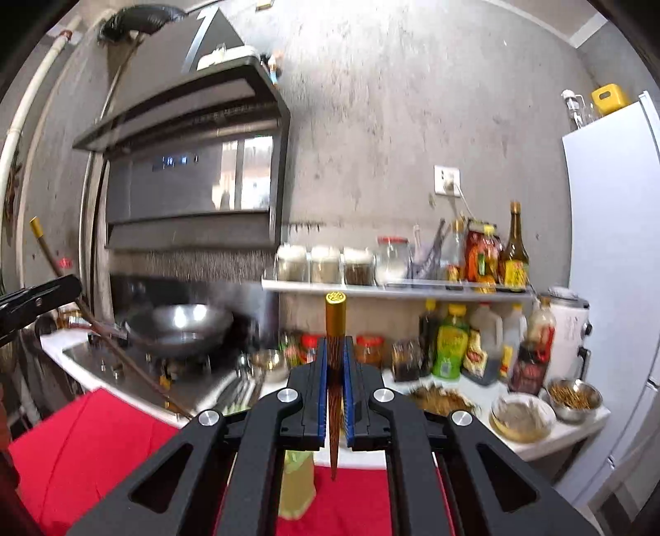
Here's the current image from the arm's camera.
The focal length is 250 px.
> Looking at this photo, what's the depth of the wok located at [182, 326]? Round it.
0.76 meters
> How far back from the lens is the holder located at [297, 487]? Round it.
0.26 meters
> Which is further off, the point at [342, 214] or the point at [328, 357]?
the point at [342, 214]
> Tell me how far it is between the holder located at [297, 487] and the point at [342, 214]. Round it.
0.69 meters
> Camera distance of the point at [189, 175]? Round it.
0.72 meters
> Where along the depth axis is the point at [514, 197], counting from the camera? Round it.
0.67 meters
